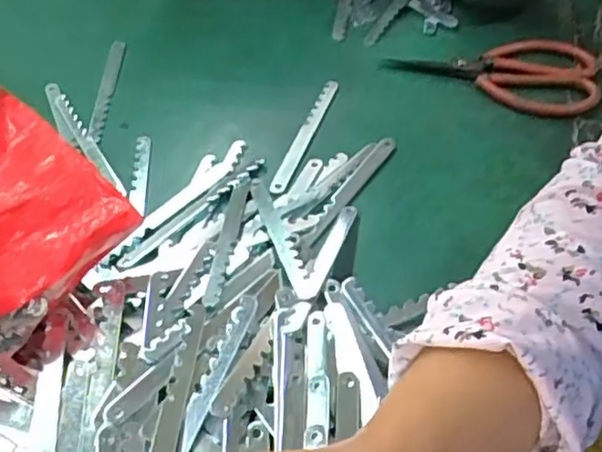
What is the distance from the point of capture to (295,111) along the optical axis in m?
0.599

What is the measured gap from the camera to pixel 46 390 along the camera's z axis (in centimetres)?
39.2

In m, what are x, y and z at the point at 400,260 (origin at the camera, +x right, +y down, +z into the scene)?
(0.070, 0.024, 0.488)

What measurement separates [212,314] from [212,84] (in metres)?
0.250

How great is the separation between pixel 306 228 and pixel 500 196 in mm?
147

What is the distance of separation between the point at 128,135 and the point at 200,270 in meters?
0.177

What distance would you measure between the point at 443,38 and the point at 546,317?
42.2 cm

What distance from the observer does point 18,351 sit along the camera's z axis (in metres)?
0.419

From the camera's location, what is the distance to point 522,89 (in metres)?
0.595

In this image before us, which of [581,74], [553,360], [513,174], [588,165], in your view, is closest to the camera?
[553,360]

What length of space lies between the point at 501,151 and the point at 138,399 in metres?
0.334

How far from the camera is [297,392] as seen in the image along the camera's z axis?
385 mm

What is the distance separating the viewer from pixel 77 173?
0.425 m

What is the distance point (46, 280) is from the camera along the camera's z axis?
40.5 cm

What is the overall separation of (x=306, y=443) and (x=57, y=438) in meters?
0.133

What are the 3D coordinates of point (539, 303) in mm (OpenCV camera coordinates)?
(104, 34, 302)

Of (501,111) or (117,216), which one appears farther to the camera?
(501,111)

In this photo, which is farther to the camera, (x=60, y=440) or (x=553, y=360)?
(x=60, y=440)

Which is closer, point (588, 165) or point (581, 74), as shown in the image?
point (588, 165)

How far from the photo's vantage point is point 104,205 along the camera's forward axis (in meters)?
0.419

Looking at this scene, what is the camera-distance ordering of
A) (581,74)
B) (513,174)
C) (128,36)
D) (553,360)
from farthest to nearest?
(128,36)
(581,74)
(513,174)
(553,360)

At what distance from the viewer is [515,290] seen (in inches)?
12.18

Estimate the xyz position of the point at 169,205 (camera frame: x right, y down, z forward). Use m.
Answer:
(-0.099, -0.015, 0.522)
